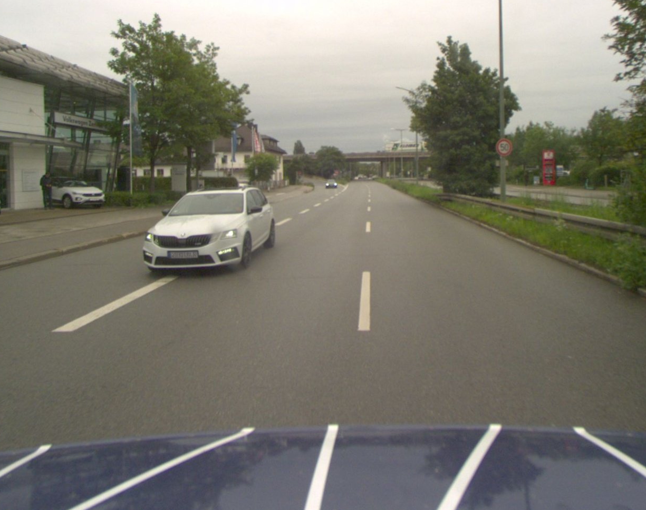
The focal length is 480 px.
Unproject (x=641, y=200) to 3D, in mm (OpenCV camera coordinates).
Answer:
(4872, -834, 7147)

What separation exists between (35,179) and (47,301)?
1881 cm

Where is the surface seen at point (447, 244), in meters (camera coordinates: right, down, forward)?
(2.95, -0.27, 11.26)

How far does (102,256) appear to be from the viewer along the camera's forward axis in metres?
12.0

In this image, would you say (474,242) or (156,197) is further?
(156,197)

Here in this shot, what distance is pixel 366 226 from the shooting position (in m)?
16.1

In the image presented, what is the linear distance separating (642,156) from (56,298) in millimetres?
8969

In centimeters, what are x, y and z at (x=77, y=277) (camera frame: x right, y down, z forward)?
(-458, 39, 928)

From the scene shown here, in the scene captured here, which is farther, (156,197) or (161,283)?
(156,197)

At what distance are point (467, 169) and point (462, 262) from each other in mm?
13059

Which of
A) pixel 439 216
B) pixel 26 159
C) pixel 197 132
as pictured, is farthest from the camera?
pixel 197 132

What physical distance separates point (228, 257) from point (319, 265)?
201 cm

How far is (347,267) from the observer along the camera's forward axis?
9.17m

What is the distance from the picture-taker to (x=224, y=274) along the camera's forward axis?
896cm

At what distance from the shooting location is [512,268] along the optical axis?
837 cm

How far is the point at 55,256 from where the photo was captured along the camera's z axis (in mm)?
11683

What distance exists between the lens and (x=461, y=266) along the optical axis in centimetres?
876

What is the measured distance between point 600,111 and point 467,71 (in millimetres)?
30833

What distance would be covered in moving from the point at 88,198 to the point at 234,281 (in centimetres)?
1853

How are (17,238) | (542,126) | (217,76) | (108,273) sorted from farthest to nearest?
(542,126) → (217,76) → (17,238) → (108,273)

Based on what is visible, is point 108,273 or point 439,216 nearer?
point 108,273

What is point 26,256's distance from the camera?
1163 centimetres

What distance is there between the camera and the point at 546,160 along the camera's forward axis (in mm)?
57903
